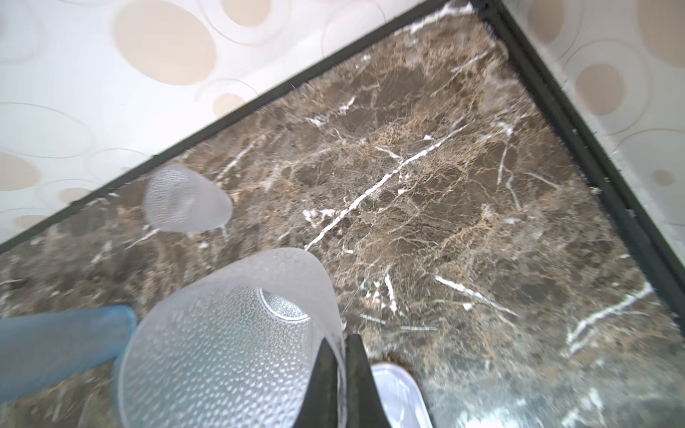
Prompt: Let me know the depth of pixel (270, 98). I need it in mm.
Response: 367 mm

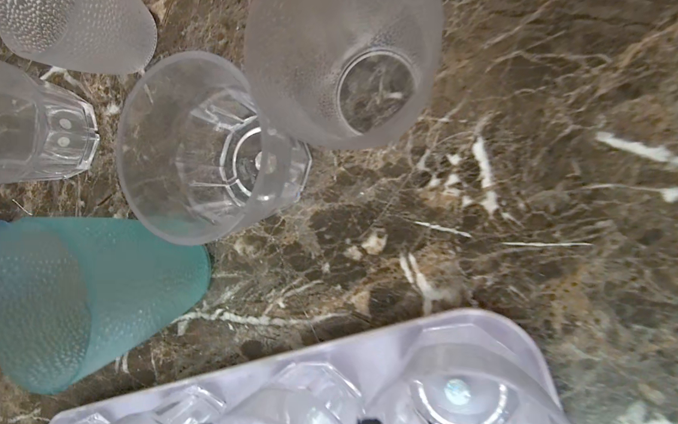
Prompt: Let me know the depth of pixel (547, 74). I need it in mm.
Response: 227 mm

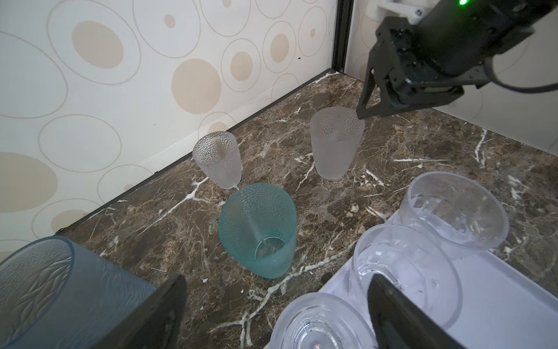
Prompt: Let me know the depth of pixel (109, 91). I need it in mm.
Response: 330 mm

